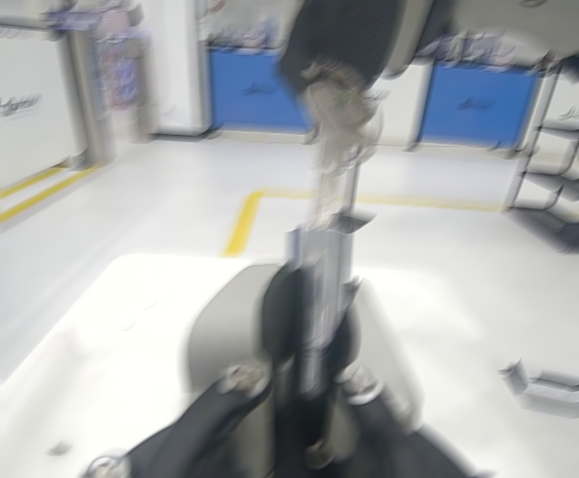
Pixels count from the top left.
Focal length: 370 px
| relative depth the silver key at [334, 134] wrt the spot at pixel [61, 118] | -123.4 inches |
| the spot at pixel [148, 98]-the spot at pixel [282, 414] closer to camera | The spot at pixel [282, 414] |
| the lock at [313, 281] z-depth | 4.3 inches |
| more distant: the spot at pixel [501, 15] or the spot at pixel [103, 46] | The spot at pixel [103, 46] |
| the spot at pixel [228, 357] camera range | 3.3 inches |
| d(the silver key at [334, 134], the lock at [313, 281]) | 2.0 inches |
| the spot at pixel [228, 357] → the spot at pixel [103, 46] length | 210.7 inches |
